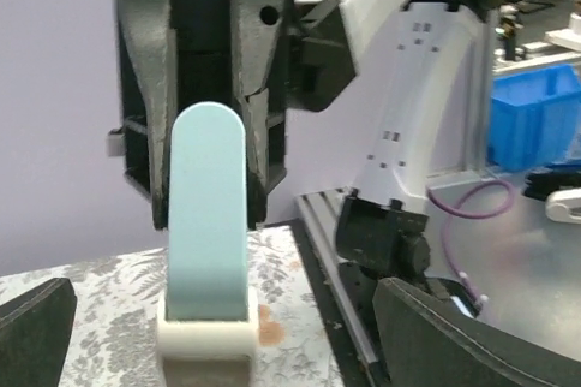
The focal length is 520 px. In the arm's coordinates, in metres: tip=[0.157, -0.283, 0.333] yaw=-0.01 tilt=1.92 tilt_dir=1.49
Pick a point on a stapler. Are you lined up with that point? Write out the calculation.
Stapler: pixel (207, 274)
Where the gripper would land, going straight down: (226, 283)
Offset right in the image ~ -0.003 m
Offset up in the image ~ -0.008 m
Image right, in the arm's axes = (cos(yaw), sin(yaw)) = (cos(-0.01), sin(-0.01)) = (1.000, -0.010)
Image up, in the arm's axes = (-sin(yaw), cos(yaw)) = (0.010, 1.000)
Move = offset right * image right + offset up * image up = -0.003 * (1.000, -0.010) + (-0.008) * (0.010, 1.000) = (-0.003, -0.008) m
New position = tip + move = (0.157, -0.283) + (-0.003, -0.008) = (0.154, -0.291) m
Distance to move = sqrt((-0.003)**2 + (-0.008)**2) = 0.009 m
Lined up (within 0.02 m)? 0.009 < 0.02, so yes
